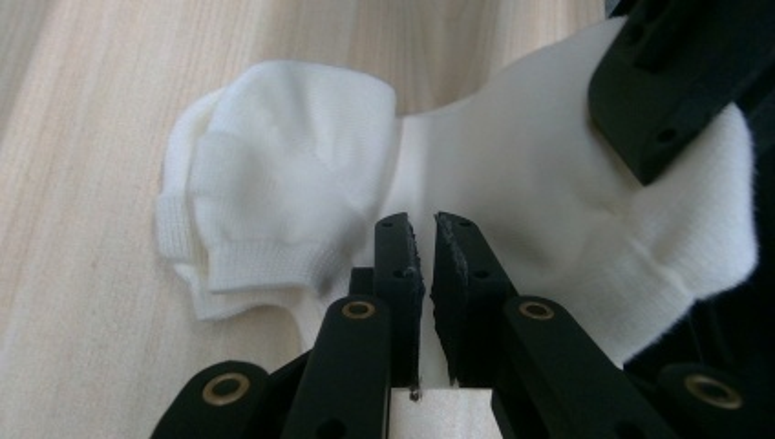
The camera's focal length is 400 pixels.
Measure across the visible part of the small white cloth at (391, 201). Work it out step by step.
Actual size ≈ 13.6 cm
Edges: (157, 211), (750, 186)
Apparent size = √((750 − 157)² + (211 − 186)²) = 594 px
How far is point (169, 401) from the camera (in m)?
0.111
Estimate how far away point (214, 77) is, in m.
0.133
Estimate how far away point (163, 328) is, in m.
0.114
